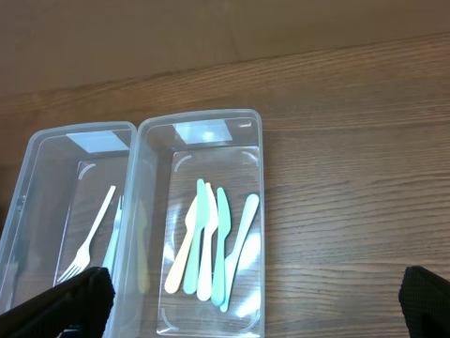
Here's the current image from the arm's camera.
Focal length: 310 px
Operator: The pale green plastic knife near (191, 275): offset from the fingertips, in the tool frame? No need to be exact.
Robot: Left by 0.09 m, down by 0.26 m, forward by 0.27 m.
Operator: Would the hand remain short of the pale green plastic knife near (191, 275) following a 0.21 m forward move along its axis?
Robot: Yes.
